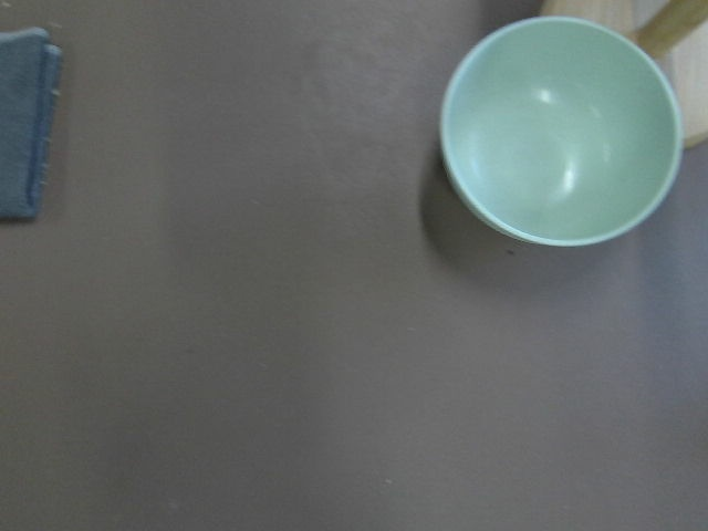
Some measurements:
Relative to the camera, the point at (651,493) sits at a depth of 31.8 centimeters.
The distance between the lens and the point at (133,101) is 33.5 centimeters.
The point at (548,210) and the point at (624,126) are 6.4 centimeters apart.
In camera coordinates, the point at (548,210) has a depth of 31.2 centimeters.
